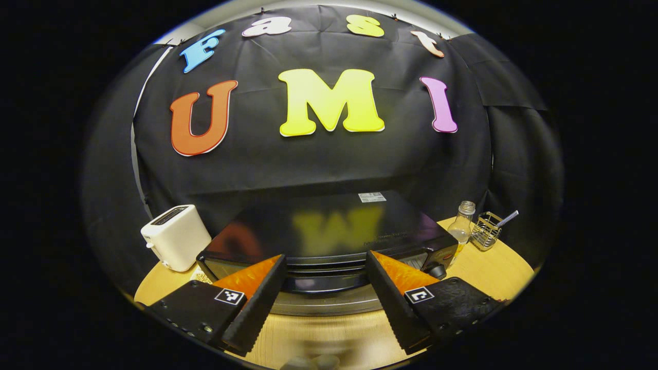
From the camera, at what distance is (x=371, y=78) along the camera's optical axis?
16.93 inches

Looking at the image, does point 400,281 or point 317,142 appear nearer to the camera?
point 400,281

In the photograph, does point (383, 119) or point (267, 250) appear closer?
point (267, 250)

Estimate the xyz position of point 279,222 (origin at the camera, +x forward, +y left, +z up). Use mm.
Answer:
(220, 66, -55)

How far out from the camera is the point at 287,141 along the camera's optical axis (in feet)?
1.458

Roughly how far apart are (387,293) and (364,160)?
1.456 feet

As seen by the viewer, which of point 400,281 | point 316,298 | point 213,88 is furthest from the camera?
point 213,88

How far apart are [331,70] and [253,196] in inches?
20.94

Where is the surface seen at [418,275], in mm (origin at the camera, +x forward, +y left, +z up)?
(87, -65, -70)

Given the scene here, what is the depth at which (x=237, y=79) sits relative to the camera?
0.370m

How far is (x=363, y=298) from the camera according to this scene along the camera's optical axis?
0.147 metres

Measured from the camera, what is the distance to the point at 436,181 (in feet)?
1.747

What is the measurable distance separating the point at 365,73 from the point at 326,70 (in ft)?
0.445

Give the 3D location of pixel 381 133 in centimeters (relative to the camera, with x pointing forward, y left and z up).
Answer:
(47.0, -17.2, 19.7)

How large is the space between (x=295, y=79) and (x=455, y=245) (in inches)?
23.38

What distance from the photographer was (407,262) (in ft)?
0.451

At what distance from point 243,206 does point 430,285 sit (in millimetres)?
507

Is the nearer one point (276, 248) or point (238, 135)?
point (276, 248)

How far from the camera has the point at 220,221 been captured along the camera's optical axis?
0.460 metres

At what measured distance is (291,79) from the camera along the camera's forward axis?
1.323 ft

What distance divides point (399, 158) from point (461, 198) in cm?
43.2

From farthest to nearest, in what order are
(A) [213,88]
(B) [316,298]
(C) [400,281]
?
(A) [213,88], (B) [316,298], (C) [400,281]

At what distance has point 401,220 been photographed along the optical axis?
198mm
